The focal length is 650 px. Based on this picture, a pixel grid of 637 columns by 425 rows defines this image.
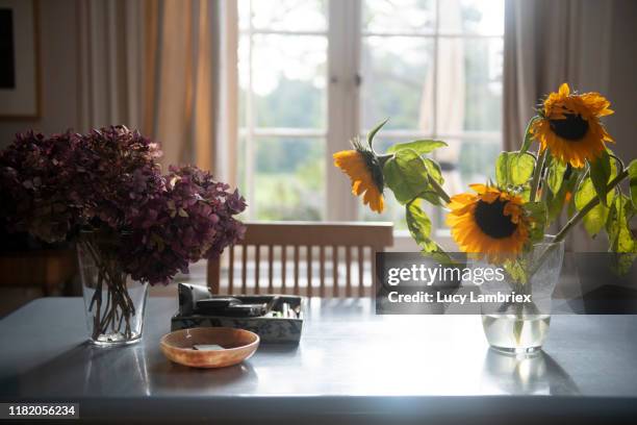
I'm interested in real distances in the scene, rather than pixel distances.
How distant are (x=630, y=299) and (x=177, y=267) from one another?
2172 mm

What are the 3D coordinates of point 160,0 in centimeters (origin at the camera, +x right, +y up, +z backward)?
(-66, 89, -275)

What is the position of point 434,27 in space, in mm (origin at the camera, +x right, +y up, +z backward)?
(534, 850, -3010)

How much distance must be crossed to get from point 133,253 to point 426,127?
7.12 ft

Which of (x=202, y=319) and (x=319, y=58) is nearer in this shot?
(x=202, y=319)

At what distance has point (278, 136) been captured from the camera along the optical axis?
10.0 ft

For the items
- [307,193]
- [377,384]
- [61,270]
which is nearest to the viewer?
[377,384]

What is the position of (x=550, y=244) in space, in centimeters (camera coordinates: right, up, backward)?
(38, -5, -108)

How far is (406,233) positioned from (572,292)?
77cm

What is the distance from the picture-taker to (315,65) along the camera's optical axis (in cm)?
303

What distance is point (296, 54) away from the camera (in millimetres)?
3020

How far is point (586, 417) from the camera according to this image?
979 millimetres

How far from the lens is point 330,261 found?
3.03 meters

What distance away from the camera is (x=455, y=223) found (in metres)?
0.98

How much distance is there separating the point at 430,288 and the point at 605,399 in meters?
1.14

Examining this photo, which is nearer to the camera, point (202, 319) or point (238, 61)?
point (202, 319)

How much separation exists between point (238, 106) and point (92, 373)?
2032 millimetres

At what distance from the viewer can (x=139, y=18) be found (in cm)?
281

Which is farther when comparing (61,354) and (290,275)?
(290,275)

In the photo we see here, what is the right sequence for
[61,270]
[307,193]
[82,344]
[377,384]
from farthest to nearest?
[307,193] → [61,270] → [82,344] → [377,384]

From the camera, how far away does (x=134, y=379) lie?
1.04 meters

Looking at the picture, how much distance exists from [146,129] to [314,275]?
3.16 ft

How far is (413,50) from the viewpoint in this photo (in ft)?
9.97
